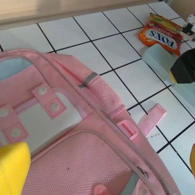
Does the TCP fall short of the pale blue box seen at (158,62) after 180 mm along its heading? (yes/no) yes
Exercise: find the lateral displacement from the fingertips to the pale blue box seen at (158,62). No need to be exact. The lateral offset of the pale blue box seen at (158,62) from the gripper fingertips is 5 in to the right.
